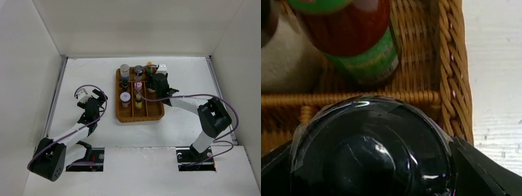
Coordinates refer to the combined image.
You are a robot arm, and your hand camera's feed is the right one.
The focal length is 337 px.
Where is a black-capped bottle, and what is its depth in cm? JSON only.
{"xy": [368, 190], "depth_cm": 10.3}
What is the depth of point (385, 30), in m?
0.20
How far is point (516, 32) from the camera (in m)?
0.28
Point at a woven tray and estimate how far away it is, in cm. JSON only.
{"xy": [449, 49], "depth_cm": 21.9}
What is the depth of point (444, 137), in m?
0.12
